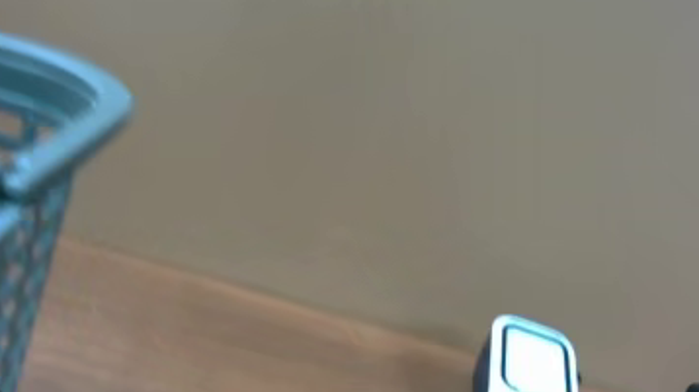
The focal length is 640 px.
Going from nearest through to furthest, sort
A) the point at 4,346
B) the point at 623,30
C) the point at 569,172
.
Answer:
the point at 4,346, the point at 623,30, the point at 569,172

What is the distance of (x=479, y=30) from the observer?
607 mm

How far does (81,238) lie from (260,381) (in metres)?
0.278

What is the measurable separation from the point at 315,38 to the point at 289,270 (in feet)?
0.852

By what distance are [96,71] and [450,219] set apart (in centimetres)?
42.2

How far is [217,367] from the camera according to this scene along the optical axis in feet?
1.938

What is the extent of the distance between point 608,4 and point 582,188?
18.7 cm

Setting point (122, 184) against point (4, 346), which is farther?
point (122, 184)

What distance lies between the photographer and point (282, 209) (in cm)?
68.7

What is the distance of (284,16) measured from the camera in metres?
0.608

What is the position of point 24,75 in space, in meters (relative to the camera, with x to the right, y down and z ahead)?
(-0.185, -0.069, 0.358)

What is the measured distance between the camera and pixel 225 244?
2.318 feet

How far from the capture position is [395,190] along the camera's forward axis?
2.215ft

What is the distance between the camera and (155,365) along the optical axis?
56.7 centimetres

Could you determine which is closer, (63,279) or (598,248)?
(63,279)

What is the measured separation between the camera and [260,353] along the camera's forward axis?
0.627 meters

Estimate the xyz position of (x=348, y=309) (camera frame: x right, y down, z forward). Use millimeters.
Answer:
(-1, 131, 734)

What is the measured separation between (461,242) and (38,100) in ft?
1.519

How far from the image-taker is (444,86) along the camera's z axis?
0.630 m

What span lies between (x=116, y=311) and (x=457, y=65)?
412 mm

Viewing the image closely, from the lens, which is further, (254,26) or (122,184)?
(122,184)

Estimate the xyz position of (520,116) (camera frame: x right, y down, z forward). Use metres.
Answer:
(0.172, -0.081, 0.639)

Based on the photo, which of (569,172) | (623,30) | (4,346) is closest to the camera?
(4,346)
